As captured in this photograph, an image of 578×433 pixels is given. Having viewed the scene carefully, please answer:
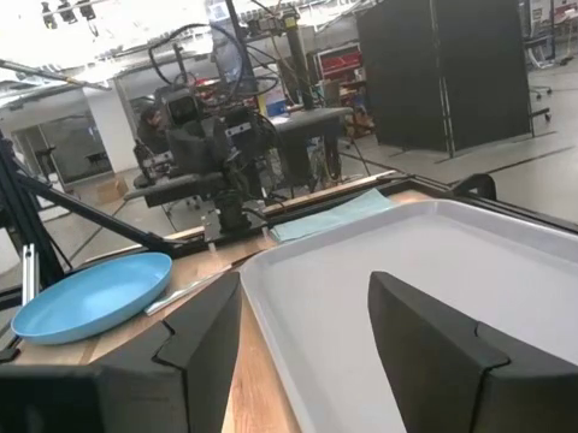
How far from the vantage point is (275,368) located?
391 mm

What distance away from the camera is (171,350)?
6.2 centimetres

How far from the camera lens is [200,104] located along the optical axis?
1.943ft

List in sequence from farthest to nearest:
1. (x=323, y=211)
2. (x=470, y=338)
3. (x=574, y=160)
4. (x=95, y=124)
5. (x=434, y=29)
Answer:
(x=95, y=124) → (x=434, y=29) → (x=574, y=160) → (x=323, y=211) → (x=470, y=338)

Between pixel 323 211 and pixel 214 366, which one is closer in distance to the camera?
pixel 214 366

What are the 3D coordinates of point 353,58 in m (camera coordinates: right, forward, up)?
(0.789, 4.896, 1.955)

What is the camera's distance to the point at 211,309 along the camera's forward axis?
0.08 m

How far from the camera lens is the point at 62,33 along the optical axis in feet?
13.80

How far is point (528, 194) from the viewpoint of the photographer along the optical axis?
3076 millimetres

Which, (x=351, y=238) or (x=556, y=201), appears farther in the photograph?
(x=556, y=201)

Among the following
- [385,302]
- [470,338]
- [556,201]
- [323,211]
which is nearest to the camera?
[470,338]

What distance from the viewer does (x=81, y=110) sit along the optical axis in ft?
14.75

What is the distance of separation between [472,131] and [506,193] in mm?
1242

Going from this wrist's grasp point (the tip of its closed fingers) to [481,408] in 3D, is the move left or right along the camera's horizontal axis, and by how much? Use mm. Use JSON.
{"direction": "right", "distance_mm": 25}

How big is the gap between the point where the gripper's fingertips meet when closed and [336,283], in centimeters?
41.8

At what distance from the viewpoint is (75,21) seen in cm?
420.5

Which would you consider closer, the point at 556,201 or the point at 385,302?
the point at 385,302

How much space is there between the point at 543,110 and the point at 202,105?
5048mm

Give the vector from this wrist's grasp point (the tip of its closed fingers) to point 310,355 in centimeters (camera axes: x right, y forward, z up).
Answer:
(1.6, 28.7, -12.1)

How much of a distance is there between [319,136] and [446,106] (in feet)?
10.43

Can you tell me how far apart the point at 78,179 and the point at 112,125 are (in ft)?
2.57

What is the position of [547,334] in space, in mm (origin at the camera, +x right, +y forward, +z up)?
(225, 350, -103)

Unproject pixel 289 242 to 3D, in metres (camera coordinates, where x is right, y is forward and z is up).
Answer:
(0.000, 0.627, -0.041)

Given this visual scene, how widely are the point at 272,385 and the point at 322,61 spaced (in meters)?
5.07

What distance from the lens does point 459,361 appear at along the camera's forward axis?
6.6 centimetres

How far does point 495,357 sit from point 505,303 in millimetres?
392

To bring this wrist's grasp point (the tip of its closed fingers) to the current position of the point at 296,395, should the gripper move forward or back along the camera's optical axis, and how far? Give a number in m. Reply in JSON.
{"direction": "forward", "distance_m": 0.210}
